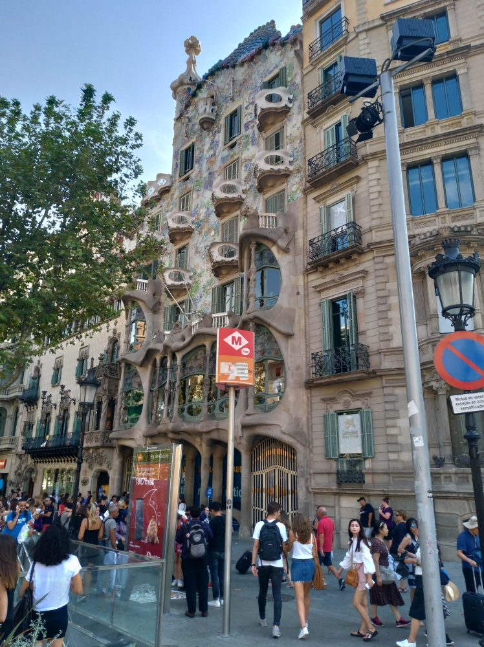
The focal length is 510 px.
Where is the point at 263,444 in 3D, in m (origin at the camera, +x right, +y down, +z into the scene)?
(0.89, 4.97, 21.05)

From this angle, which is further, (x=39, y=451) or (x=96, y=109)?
(x=39, y=451)

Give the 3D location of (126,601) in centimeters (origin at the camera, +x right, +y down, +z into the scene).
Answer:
(-137, 331, 608)

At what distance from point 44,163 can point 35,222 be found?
177 centimetres

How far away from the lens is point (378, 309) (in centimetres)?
1798

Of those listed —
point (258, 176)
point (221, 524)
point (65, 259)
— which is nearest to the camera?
point (221, 524)

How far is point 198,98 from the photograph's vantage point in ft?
107

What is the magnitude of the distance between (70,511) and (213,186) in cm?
1815

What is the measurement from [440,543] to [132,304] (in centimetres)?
2193

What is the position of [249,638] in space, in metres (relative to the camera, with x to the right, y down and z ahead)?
(0.11, 4.62, 7.50)

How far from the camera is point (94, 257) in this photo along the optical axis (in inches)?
717

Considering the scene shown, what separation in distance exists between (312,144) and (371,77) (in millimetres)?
14750

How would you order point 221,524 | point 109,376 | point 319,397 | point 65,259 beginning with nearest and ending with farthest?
point 221,524
point 65,259
point 319,397
point 109,376

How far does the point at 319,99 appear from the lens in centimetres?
2277

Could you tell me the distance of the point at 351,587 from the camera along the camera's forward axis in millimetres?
11656

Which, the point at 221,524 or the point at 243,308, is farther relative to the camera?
the point at 243,308

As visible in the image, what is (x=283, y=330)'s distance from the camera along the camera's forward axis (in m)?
20.4

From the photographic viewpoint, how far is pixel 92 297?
1600 cm

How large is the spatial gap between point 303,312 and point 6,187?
11746 mm

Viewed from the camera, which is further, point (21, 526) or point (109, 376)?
point (109, 376)

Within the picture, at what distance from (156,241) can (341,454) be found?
10447 millimetres

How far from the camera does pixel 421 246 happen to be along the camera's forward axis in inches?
680

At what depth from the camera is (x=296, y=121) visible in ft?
79.0
